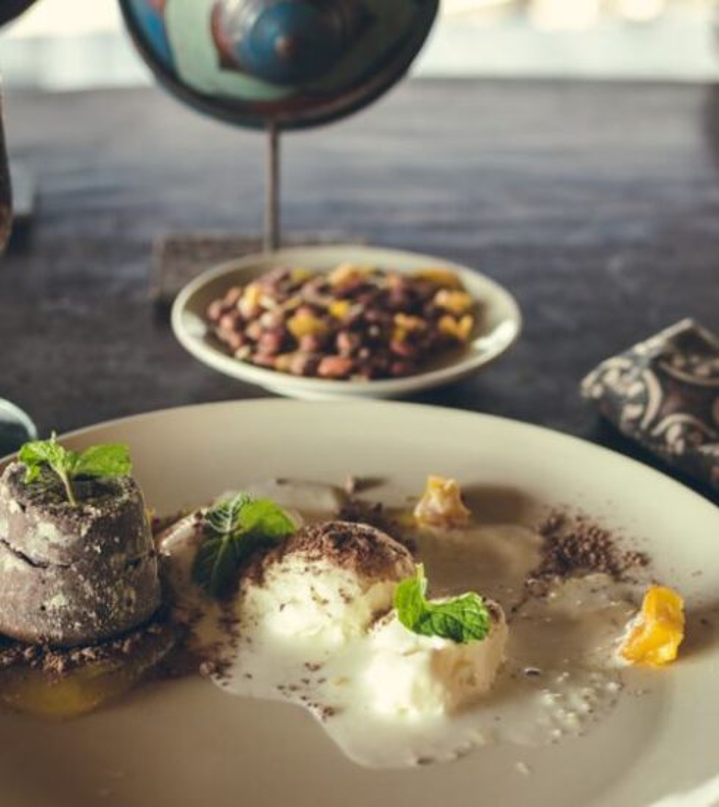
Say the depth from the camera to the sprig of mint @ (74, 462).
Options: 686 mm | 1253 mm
686 mm
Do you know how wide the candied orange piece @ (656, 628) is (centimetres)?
1.6 cm.
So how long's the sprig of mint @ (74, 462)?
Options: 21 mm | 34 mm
34 mm
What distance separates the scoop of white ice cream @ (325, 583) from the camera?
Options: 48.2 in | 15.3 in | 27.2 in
27.2 in
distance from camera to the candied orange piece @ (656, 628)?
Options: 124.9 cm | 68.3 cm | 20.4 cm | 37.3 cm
68.3 cm
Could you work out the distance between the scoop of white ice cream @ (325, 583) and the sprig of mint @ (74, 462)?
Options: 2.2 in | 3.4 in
3.4 in
